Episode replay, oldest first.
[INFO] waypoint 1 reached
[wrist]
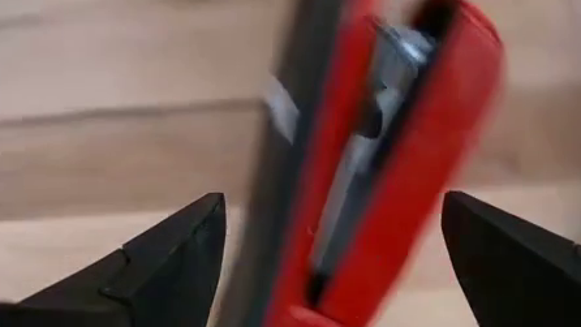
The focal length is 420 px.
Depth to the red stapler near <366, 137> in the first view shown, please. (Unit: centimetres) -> 11.5 cm
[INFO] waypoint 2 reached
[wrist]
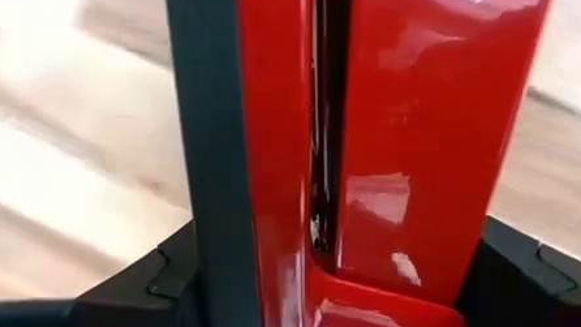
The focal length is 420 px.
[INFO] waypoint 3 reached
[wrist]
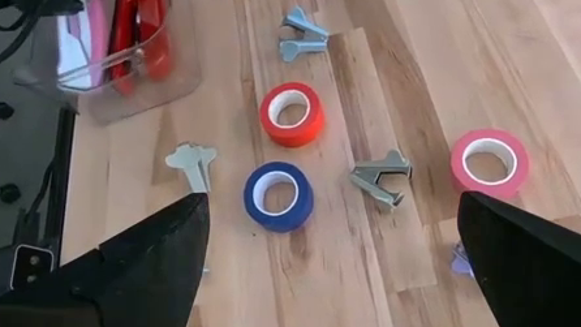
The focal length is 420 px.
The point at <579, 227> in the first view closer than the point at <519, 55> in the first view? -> nope
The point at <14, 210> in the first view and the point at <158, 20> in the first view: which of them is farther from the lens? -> the point at <14, 210> in the first view
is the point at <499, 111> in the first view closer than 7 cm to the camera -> nope
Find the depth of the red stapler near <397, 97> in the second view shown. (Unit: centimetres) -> 5.7 cm
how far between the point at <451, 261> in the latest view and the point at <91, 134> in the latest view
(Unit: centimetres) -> 41.2 cm
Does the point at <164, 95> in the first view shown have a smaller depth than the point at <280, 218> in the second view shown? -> nope
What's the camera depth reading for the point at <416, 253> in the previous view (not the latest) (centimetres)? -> 6.9 cm
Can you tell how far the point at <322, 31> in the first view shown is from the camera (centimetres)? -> 10.9 cm
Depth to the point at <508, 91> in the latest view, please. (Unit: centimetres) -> 40.0 cm
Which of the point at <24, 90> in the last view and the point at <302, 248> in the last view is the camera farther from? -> the point at <24, 90> in the last view
